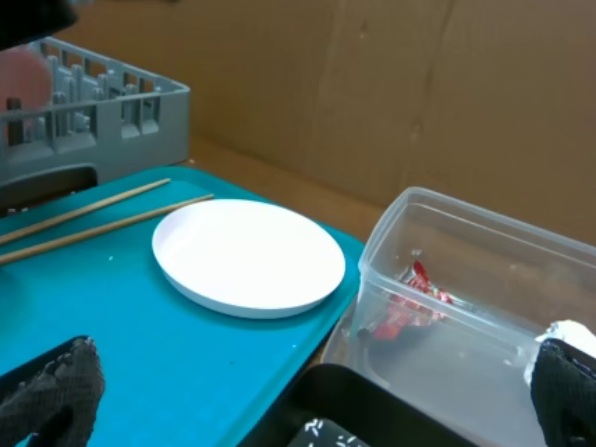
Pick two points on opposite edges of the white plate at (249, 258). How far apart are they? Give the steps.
Real size ~ 18.0 cm
Opposite edges: (152, 243), (343, 275)
Size in pixels = sqrt((343 - 152)**2 + (275 - 243)**2) = 194 px
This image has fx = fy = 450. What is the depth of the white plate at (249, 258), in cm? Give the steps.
Depth = focal length * real size / size in pixels = 450 * 18.0 / 194 = 41.8 cm
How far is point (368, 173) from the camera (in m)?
0.651
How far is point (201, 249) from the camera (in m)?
0.443
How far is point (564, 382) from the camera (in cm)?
8.3
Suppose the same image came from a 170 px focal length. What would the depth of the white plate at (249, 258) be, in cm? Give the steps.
Depth = focal length * real size / size in pixels = 170 * 18.0 / 194 = 15.8 cm
